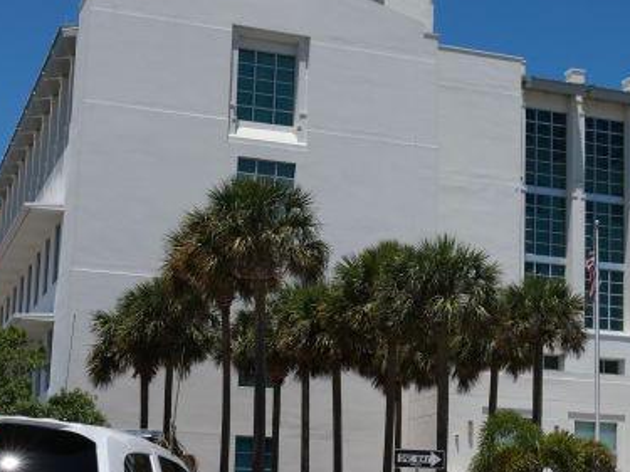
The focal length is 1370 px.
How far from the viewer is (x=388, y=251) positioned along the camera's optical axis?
3978 centimetres

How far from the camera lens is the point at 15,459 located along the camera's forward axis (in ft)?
20.6

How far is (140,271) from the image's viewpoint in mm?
50773

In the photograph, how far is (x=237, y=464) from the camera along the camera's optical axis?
1958 inches

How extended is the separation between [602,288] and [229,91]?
67.6 feet

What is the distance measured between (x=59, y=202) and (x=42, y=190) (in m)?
5.85

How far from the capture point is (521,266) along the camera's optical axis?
60.6 metres

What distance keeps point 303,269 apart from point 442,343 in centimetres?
559

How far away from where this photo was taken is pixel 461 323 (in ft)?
123

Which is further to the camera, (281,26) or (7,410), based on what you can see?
(281,26)

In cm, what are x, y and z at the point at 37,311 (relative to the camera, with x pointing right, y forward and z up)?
(-1071, 5517, -299)

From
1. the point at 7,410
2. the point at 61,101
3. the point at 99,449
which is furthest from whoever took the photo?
the point at 61,101

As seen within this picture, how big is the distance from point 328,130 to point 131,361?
13928mm

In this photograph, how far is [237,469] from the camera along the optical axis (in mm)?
49638

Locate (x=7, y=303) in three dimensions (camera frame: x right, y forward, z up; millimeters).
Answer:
(-14676, 68392, -3299)

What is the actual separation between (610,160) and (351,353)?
26804mm

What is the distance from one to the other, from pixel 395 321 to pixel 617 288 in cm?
2769

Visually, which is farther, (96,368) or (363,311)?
(96,368)

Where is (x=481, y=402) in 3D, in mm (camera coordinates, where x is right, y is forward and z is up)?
(6427, 52717, -6442)

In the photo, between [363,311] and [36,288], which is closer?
[363,311]

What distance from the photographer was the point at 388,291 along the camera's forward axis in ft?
126

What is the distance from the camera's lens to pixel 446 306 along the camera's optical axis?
37175mm

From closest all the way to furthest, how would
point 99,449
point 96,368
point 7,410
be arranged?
point 99,449 < point 7,410 < point 96,368
